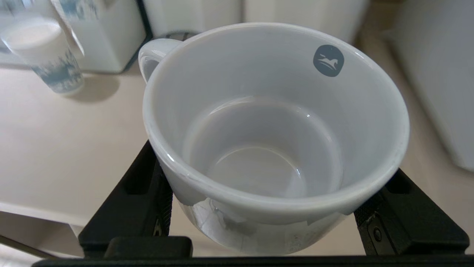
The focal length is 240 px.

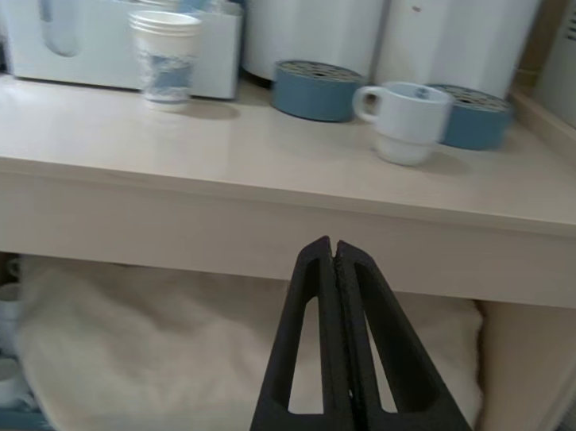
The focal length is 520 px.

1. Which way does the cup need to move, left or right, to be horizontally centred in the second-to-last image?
right
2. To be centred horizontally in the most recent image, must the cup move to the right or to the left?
left
